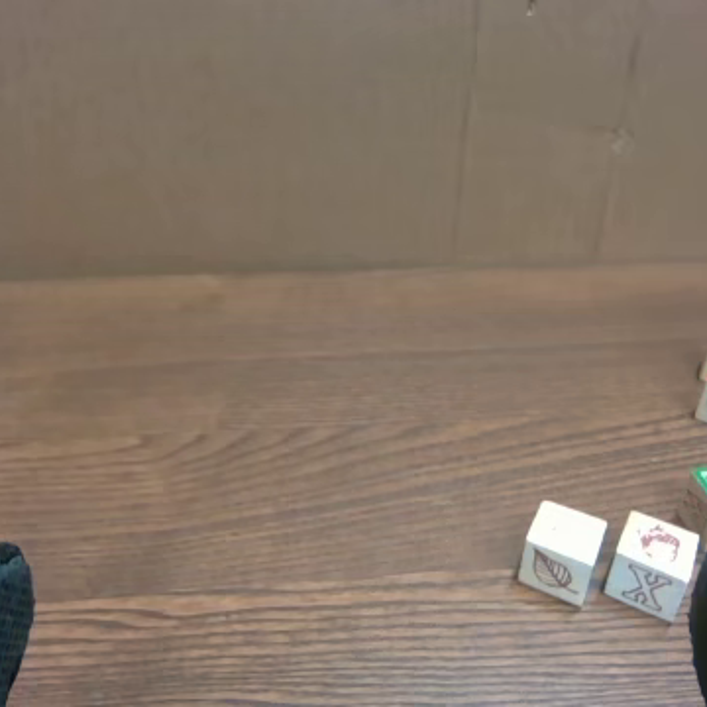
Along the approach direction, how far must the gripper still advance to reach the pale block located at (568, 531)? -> The approach depth from the fingertips to the pale block located at (568, 531) is about 6 inches.
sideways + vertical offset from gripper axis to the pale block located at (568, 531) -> To center the pale block located at (568, 531) on the tool axis, the gripper moves 4 inches right and 5 inches down.
